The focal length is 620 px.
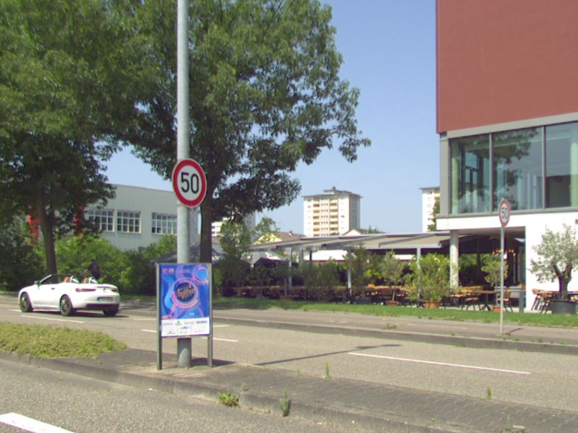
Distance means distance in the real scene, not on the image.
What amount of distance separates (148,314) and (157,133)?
6.86 metres

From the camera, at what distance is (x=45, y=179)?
30.5 meters

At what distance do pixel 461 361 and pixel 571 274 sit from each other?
10.6 m

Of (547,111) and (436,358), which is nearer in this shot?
(436,358)

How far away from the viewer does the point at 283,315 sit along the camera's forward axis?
1956 centimetres

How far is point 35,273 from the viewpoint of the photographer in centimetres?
4410

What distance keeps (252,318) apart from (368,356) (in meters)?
8.36

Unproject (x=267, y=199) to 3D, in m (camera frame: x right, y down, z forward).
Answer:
(-0.83, -0.62, 24.31)

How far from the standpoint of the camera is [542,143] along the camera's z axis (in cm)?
2424

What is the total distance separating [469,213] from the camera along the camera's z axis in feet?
85.5

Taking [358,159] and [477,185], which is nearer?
[358,159]

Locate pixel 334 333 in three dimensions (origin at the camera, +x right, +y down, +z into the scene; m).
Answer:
(1.16, 2.90, 15.81)

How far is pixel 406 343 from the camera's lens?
46.7 ft

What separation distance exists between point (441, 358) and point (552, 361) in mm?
1974

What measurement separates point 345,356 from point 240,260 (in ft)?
61.6

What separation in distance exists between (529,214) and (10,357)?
805 inches

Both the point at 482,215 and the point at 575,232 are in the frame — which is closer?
the point at 575,232

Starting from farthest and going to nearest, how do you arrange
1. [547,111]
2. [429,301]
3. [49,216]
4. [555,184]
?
[555,184] → [49,216] → [547,111] → [429,301]

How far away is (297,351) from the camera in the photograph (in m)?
11.3

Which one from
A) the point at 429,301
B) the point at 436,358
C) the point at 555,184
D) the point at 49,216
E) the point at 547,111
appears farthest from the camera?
the point at 555,184

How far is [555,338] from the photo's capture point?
43.9 feet

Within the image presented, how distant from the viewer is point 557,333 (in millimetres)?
14448

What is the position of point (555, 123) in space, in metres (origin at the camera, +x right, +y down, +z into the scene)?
(10.01, -3.38, 23.91)
